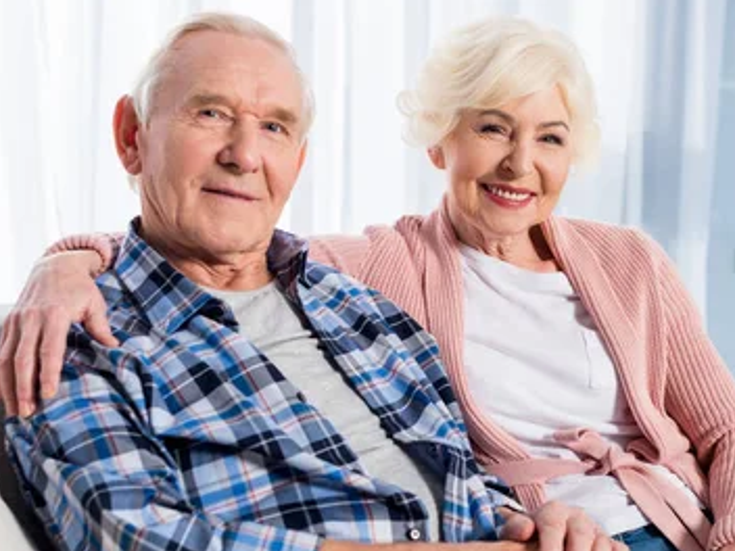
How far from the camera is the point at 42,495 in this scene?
1338 millimetres

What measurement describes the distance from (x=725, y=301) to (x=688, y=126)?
52 cm

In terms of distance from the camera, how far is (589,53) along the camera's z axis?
3.23 meters

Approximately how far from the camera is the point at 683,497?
1.69 meters

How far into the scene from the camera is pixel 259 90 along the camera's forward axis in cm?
160

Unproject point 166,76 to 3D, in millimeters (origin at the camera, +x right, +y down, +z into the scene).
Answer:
(-260, -258, 1606)

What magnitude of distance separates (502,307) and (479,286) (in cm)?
5

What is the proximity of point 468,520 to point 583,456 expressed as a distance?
260 millimetres

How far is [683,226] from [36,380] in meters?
2.28

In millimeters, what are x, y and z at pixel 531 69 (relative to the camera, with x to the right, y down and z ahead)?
(243, -305, 1805)

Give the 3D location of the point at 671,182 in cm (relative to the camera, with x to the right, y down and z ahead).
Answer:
(82, -25, 328)

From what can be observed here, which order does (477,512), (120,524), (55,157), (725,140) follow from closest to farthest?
(120,524) → (477,512) → (55,157) → (725,140)

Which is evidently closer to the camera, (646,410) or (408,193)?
(646,410)

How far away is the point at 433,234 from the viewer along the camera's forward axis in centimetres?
192

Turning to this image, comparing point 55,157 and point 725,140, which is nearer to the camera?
point 55,157

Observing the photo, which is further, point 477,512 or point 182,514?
point 477,512

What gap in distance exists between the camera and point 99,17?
8.68 feet

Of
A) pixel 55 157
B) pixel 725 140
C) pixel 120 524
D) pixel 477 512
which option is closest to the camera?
pixel 120 524

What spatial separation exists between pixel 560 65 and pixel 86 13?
3.99 ft

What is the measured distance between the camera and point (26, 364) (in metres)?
1.35

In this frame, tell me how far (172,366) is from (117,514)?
0.83 ft

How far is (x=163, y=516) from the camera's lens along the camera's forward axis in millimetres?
1280

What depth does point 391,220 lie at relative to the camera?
3.05 meters
